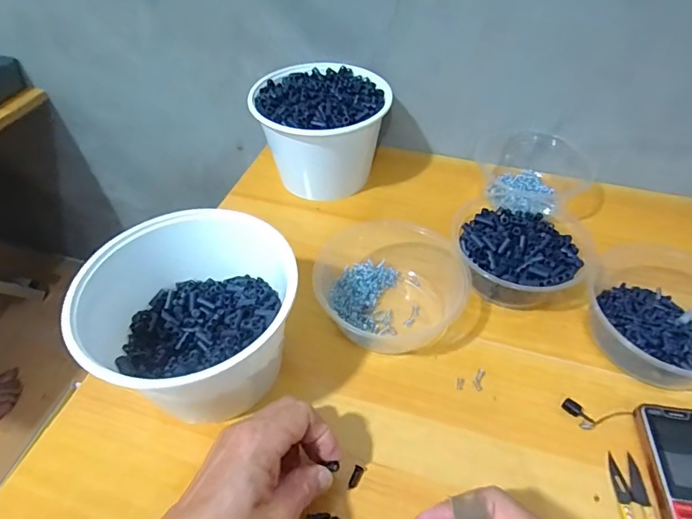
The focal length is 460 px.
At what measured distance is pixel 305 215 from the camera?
59.7 cm

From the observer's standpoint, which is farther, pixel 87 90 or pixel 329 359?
pixel 87 90

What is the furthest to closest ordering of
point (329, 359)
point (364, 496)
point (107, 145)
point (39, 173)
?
point (39, 173)
point (107, 145)
point (329, 359)
point (364, 496)

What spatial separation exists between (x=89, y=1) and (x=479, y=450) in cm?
73.6

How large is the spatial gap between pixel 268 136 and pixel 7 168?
36.76 inches

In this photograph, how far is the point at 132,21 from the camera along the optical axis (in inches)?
25.56

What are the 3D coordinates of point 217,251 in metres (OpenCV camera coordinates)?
(-0.124, -0.008, 0.442)

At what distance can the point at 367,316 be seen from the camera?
454 mm

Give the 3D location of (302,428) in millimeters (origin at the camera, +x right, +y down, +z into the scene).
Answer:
(-29, 113, 309)

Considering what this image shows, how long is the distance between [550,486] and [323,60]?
0.55 m

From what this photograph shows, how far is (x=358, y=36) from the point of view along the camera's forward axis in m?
0.58

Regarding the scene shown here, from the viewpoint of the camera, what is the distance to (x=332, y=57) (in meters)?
0.61

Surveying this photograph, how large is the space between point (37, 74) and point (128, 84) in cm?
17.3

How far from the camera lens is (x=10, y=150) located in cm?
109.1

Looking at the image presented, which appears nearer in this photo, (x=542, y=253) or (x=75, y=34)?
(x=542, y=253)

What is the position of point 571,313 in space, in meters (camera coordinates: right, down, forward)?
(0.230, 0.055, 0.470)

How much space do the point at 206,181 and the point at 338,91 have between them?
0.38 m

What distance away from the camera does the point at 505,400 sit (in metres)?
0.40

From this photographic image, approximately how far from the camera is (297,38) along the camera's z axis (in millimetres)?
617

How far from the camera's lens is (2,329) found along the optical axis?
102.4 centimetres

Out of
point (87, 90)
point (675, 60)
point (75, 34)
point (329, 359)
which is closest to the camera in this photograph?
point (329, 359)

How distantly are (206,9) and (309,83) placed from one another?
0.649 ft
